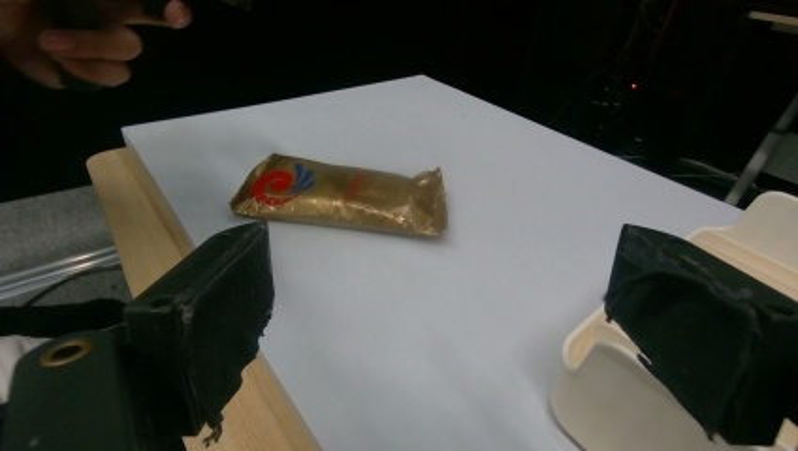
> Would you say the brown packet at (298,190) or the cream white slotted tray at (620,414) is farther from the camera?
The brown packet
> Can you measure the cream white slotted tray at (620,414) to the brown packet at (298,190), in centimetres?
Around 29.6 centimetres
